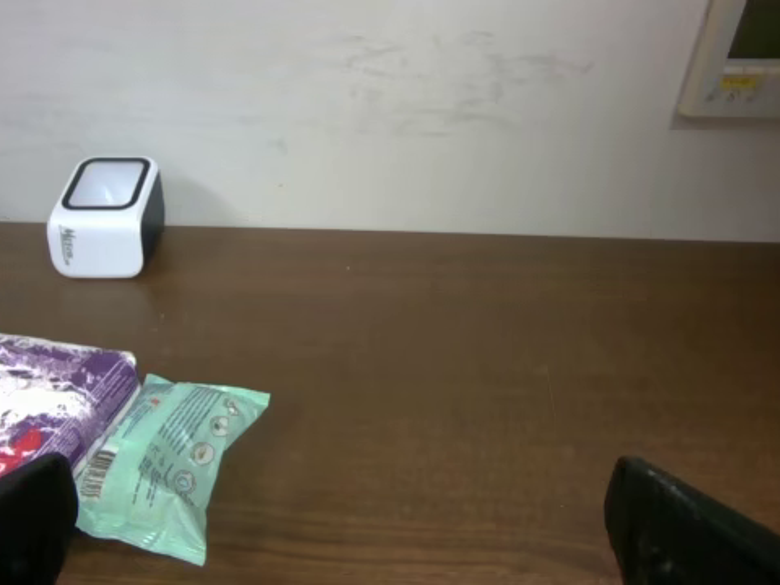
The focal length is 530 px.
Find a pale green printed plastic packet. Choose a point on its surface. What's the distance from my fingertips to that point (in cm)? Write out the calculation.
Where the fingertips would meet: at (333, 484), depth ≈ 9.5 cm
Pale green printed plastic packet: at (147, 480), depth ≈ 25.6 cm
Forward = object depth − fingertip depth = 25.6 − 9.5 = 16.1 cm
Right of the fingertips ≈ -9.1 cm
Down from the fingertips ≈ 5.8 cm
Total distance = √(forward² + right² + down²) = √(16.1² + (-9.1)² + 5.8²) = 19.4 cm
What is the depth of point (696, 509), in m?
0.072
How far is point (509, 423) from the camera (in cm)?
35.3
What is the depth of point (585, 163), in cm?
57.2
